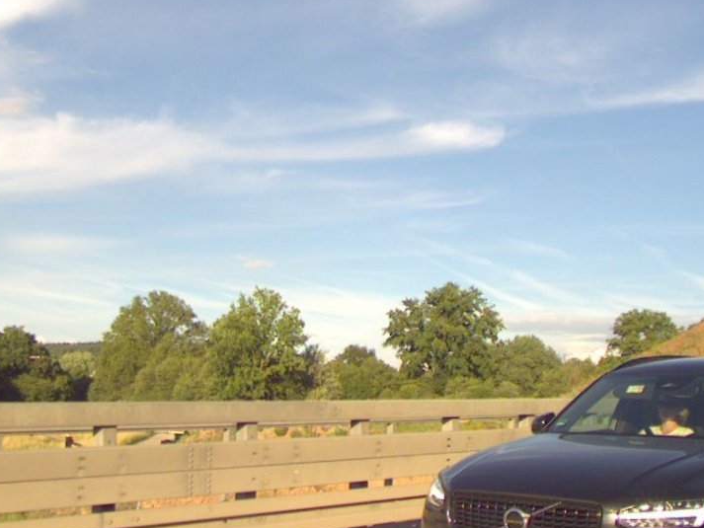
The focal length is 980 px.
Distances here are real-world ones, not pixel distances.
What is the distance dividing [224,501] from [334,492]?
1.16 metres

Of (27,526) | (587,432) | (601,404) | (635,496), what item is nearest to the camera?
(635,496)

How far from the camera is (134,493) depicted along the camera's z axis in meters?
6.37

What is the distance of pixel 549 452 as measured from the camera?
19.2 feet

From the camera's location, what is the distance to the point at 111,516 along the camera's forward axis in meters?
6.20

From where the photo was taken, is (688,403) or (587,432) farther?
(688,403)

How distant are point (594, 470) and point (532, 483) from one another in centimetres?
34

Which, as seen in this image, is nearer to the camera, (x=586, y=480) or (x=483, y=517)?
(x=586, y=480)

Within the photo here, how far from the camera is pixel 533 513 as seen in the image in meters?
5.57

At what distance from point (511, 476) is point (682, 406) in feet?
7.66

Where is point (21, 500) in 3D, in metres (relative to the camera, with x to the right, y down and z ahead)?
(-2.03, 1.39, 5.73)

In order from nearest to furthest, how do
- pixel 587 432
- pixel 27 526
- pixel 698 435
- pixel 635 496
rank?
pixel 635 496 → pixel 27 526 → pixel 698 435 → pixel 587 432

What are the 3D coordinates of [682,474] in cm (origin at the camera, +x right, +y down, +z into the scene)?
(170, 106, 525)

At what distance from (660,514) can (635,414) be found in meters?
2.74

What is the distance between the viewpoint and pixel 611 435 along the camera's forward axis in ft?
21.8

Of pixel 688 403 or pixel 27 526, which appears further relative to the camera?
pixel 688 403

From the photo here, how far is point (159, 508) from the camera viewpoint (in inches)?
255

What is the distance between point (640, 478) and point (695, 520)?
33 cm

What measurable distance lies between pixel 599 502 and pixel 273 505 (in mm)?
2769

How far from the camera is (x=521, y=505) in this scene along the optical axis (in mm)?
5616

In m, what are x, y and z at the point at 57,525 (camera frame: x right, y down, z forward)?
(-1.85, 1.58, 5.88)

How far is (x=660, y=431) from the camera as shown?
6.58 m

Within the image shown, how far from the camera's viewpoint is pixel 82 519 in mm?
6013
